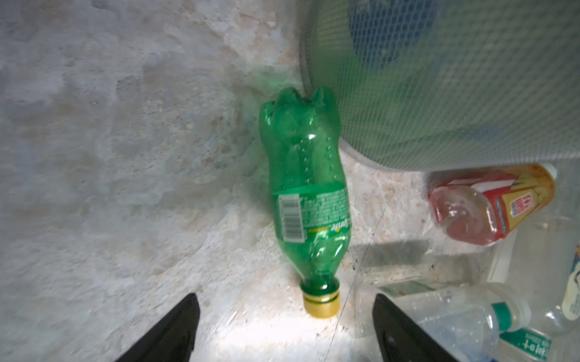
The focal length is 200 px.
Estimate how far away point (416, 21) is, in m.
0.092
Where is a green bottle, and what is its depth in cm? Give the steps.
Pixel: (299, 123)
Edges: (273, 208), (347, 196)
Apparent size = √((347 − 273)² + (208 − 196)²) = 75 px
Physical size ≈ 5.3 cm
Distance from the camera = focal length × physical size ÷ apparent size = 200 × 5.3 ÷ 75 = 14.1 cm
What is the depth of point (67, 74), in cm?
15.4
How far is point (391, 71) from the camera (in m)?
0.115
